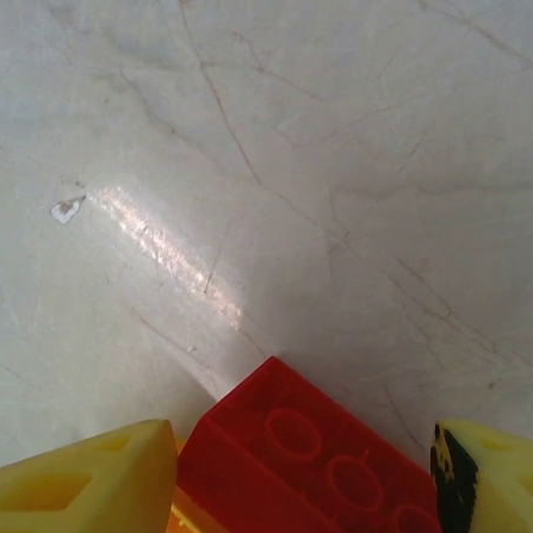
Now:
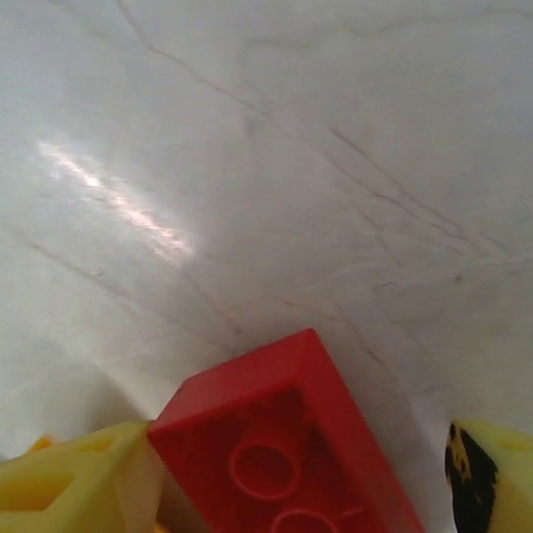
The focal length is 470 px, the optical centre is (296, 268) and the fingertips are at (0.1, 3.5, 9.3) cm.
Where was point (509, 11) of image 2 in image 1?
out of view
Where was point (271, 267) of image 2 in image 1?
[335, 360]
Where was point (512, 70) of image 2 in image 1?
out of view
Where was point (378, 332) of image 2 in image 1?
[421, 422]
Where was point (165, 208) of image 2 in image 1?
[253, 303]
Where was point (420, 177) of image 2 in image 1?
[465, 301]
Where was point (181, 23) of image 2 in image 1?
[287, 169]
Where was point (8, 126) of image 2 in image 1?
[139, 230]
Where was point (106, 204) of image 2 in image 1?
[207, 295]
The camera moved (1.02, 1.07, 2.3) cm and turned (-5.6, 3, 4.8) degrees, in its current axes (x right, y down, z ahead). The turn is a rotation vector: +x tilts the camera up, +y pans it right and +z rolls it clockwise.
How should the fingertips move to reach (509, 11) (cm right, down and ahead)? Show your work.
Match in image 1: out of view, so can't triangulate
Estimated depth: about 7.4 cm
Right of the camera = (x - centre x) * depth / focal length = (509 - 296) * 7.4 / 470 = 3.4 cm
Down from the camera = (y - centre y) * depth / focal length = (11 - 268) * 7.4 / 470 = -4.0 cm
Offset = (right, down, depth) - fingertips = (3.4, -4.0, 7.4) - (0.1, 3.5, 9.3) = (3.3, -7.5, -1.9) cm
Is that point where the fingertips would close? no
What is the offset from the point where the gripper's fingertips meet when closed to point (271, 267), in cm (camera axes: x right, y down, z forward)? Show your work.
Match in image 1: (335, 360)
Lens distortion: small
With the camera's turn undone = (335, 360) rotated by (5.6, -3, -4.8) degrees = (315, 310)
Shift in x = 315 - 271 = 44 px
Pixels from centre = 315 - 296 = 19 px
Depth = (focal length * move right - pixels from centre * move ahead) / shift = (470 * 1.02 - 19 * 2.3) / 44 = (479.4 - 43.7) / 44 = 435.7 / 44 = 9.9 cm
Right of the camera = (x - centre x) * depth / focal length = (271 - 296) * 9.9 / 470 = -0.5 cm
Down from the camera = (y - centre y) * depth / focal length = (267 - 268) * 9.9 / 470 = 0.0 cm
Offset = (right, down, depth) - fingertips = (-0.5, 0.0, 9.9) - (0.1, 3.5, 9.3) = (-0.6, -3.5, 0.6) cm
Is that point where the fingertips would close? no
